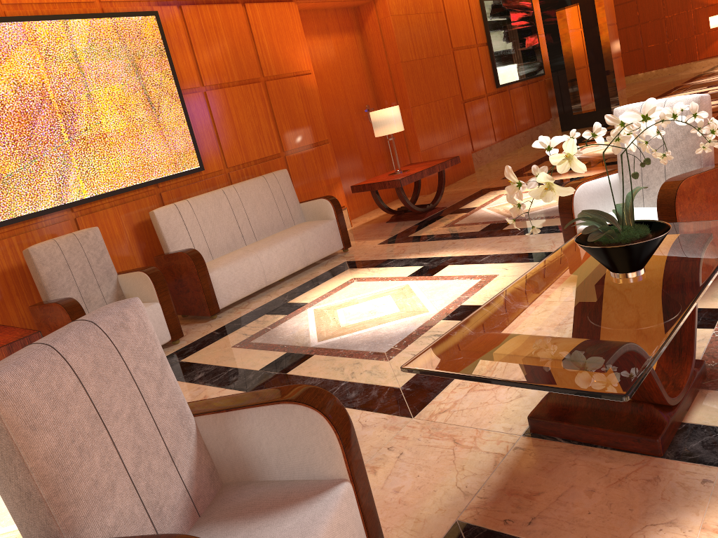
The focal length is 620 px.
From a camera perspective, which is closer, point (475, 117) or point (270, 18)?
point (270, 18)

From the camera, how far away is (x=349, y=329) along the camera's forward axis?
396 cm

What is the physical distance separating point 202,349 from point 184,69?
283 centimetres

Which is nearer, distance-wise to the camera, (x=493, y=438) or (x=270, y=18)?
(x=493, y=438)

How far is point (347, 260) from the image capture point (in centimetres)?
584

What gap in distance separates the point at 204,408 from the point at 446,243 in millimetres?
3941

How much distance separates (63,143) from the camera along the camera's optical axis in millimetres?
4817

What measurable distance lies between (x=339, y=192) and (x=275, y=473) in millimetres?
5674

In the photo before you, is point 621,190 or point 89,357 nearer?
point 89,357

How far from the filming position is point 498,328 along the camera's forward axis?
6.94ft

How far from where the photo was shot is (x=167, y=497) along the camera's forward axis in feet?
5.22

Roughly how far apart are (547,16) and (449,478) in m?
11.1

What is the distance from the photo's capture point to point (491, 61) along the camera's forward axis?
10354 mm

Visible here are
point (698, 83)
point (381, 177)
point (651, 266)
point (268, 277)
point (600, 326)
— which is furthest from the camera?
point (698, 83)

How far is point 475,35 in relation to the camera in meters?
10.0

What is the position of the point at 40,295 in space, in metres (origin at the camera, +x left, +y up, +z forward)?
(2.40, -0.39, 4.68)

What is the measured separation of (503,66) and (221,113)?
20.1ft

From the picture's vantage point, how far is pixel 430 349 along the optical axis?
2079 millimetres

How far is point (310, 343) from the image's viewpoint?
388cm

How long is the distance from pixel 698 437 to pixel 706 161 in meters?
1.85

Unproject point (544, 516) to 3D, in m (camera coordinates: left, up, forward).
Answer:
(-0.57, -0.83, 1.89)

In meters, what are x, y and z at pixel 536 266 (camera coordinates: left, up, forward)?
(-0.77, -0.10, 2.67)

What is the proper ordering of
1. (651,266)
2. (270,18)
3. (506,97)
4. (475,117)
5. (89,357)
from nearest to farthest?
(89,357), (651,266), (270,18), (475,117), (506,97)
